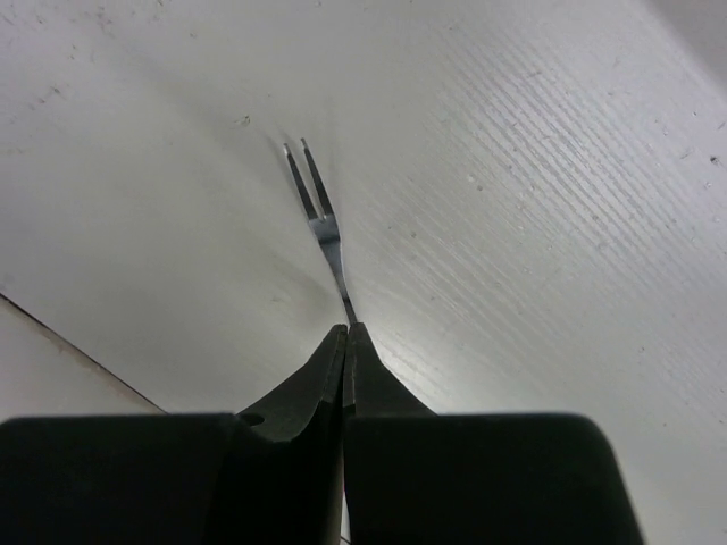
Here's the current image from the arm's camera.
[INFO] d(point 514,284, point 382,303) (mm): 50
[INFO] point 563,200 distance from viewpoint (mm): 160
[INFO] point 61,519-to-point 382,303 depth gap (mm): 144
